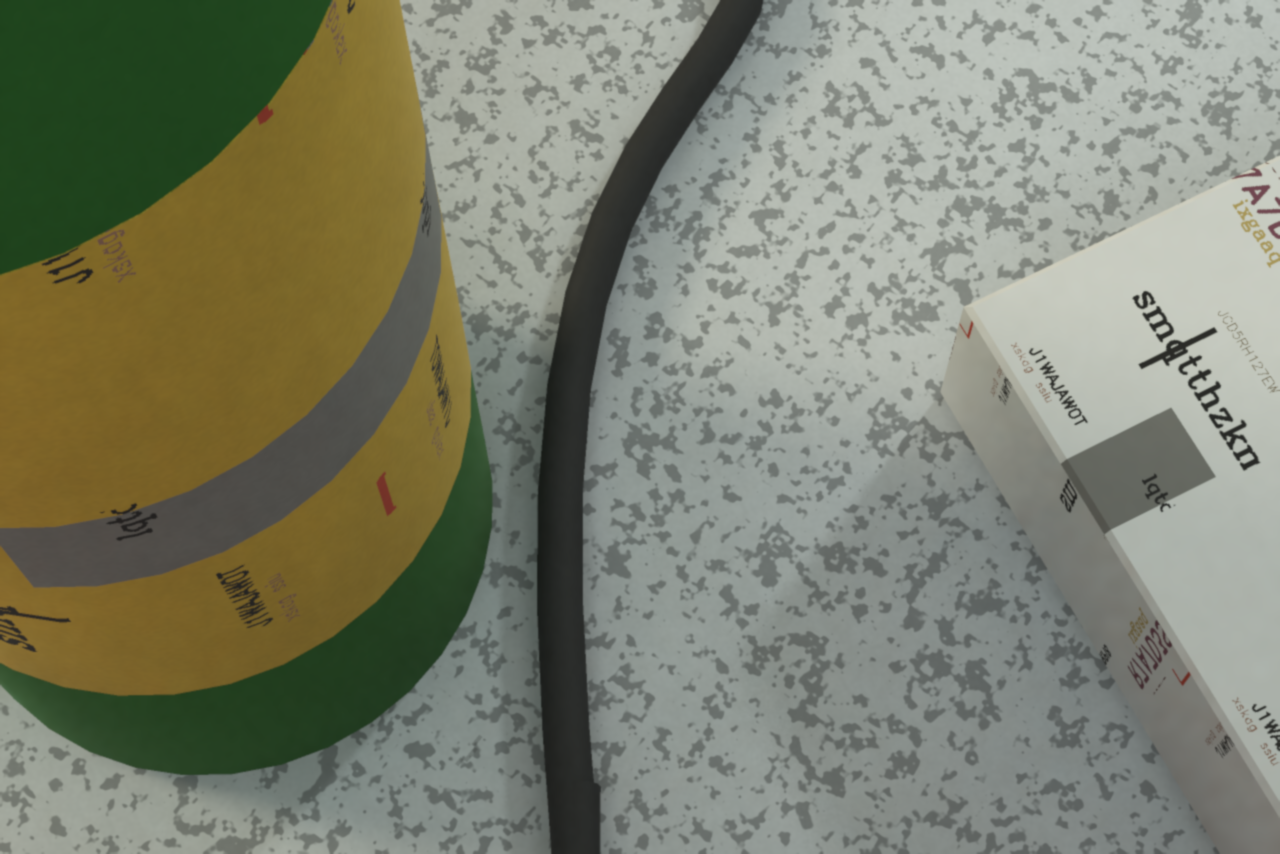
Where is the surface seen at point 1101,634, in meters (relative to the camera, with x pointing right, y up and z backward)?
(0.062, -0.028, -0.316)

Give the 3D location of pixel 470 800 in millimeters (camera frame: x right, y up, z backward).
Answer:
(-23, -50, -315)

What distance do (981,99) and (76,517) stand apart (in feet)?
0.579

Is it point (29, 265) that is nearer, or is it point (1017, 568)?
point (29, 265)

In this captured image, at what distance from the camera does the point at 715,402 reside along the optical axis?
336mm

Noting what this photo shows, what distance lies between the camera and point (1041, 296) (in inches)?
12.16

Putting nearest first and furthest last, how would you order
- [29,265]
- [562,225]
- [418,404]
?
[29,265]
[418,404]
[562,225]

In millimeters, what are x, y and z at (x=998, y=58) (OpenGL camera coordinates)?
(54, 56, -357)

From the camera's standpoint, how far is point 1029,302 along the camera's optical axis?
308 mm

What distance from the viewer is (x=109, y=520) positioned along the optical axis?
0.226m

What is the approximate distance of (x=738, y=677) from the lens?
1.054 ft

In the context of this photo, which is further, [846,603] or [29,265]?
[846,603]

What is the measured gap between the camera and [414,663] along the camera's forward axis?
1.032ft

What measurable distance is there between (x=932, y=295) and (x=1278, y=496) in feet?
0.212

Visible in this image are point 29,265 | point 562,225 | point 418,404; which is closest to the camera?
point 29,265

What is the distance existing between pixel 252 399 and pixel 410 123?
0.031m

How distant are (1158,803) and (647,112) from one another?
0.123 m

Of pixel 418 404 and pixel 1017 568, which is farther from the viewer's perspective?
pixel 1017 568

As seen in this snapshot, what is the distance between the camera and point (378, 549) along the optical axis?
0.272 metres

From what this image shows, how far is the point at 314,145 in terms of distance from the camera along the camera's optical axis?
19.6 centimetres

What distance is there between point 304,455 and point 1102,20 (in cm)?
17.3

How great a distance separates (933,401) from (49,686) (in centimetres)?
12.9

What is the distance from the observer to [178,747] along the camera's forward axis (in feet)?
0.995
